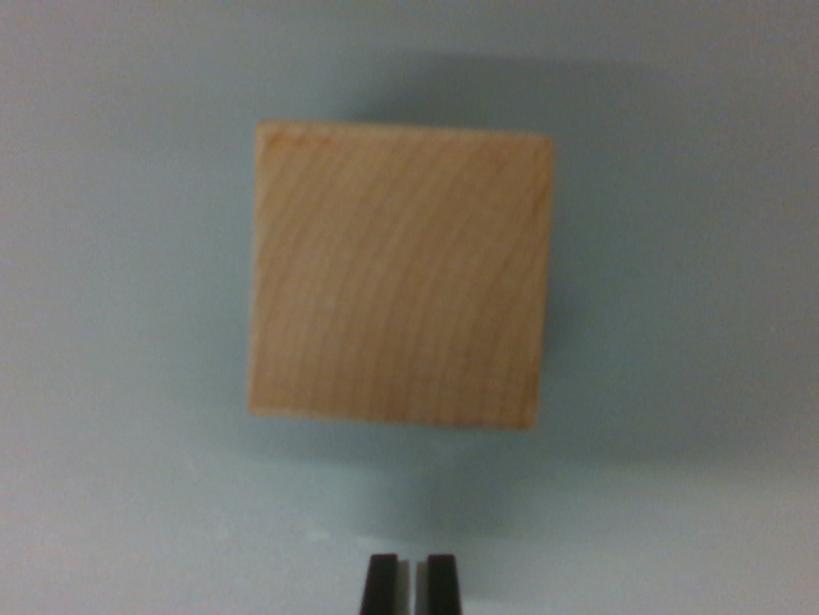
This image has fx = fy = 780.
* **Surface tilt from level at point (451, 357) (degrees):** 1
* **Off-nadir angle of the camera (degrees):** 4
